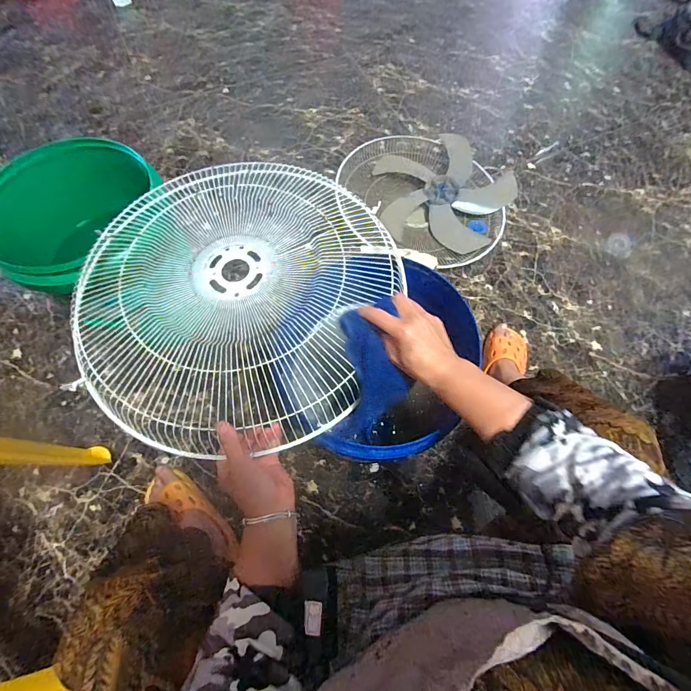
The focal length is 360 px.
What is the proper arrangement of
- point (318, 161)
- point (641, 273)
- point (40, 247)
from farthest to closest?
point (318, 161), point (641, 273), point (40, 247)

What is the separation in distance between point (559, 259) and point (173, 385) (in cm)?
105.4

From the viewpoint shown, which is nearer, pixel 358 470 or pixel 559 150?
pixel 358 470

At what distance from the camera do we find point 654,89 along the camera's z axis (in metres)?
1.375

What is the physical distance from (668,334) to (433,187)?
2.404ft

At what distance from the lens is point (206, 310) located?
47.2 centimetres

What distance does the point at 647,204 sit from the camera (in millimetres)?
1110

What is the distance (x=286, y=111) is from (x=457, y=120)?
607 millimetres

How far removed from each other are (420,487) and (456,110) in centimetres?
128.3

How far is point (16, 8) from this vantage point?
1351 mm

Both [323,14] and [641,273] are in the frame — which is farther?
[323,14]

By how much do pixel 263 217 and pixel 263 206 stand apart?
0.019 meters

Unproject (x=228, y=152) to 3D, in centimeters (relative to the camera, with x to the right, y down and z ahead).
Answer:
(-38.0, -62.7, 116.3)

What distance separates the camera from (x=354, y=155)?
111.1cm

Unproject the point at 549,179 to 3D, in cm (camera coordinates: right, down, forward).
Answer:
(65.8, -53.3, 115.2)

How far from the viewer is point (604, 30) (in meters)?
1.539

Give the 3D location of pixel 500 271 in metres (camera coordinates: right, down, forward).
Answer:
(0.438, -0.208, 1.013)

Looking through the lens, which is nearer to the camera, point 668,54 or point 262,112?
point 262,112

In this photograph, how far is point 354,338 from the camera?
45.0cm

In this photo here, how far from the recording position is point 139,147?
45.08 inches

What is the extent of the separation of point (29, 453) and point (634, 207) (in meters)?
1.624

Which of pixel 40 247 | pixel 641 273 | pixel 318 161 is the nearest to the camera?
pixel 40 247

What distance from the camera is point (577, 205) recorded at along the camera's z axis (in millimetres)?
1106
